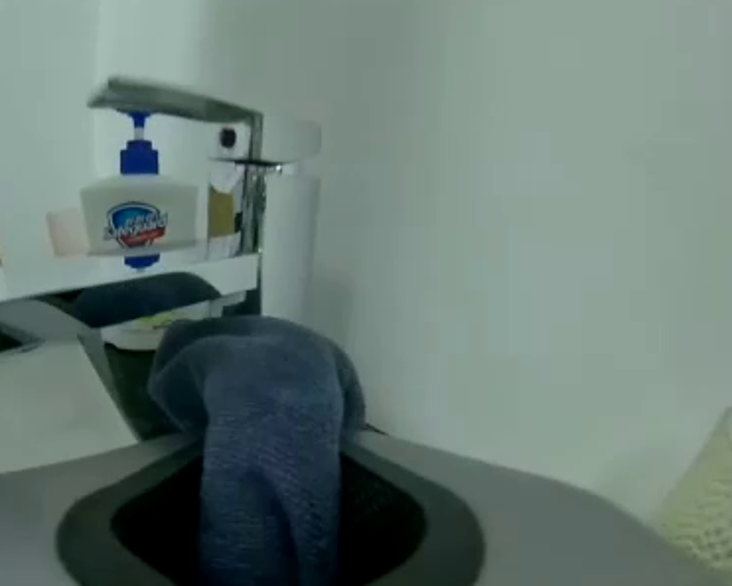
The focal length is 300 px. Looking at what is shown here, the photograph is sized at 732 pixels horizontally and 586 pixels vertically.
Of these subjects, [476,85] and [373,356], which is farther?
[373,356]

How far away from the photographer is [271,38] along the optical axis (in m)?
0.181

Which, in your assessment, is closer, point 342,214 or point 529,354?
point 529,354

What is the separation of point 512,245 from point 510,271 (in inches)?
0.53

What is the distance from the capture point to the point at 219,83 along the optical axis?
214 millimetres

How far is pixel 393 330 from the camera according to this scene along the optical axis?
202mm

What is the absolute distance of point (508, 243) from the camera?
0.159m

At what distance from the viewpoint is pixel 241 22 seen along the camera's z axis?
186 mm

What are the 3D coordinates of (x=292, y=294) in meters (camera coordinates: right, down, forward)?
(-0.038, 0.001, 0.153)

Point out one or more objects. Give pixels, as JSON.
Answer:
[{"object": "cloth", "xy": [257, 456]}]

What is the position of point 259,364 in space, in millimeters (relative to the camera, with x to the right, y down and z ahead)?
(-31, 22, 83)

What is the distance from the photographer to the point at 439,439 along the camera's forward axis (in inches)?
8.03

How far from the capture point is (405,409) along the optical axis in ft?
0.693

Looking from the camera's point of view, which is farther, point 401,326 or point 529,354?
point 401,326

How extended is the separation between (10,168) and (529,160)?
2.257ft

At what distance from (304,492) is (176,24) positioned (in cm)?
43.1

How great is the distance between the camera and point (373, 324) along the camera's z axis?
209mm

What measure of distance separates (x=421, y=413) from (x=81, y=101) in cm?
70.3
